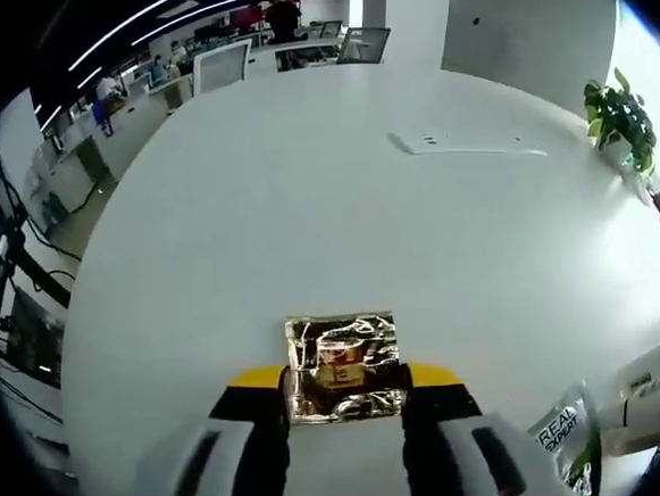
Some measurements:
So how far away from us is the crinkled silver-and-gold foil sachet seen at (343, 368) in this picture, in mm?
Somewhere near 109 mm.
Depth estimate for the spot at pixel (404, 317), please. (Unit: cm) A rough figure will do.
Around 13 cm.
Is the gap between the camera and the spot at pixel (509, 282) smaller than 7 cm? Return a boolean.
false
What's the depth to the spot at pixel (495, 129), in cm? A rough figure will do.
Its depth is about 30 cm.
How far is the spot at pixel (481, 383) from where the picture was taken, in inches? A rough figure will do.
It's 4 in away.
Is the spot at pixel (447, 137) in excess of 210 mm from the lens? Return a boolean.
true
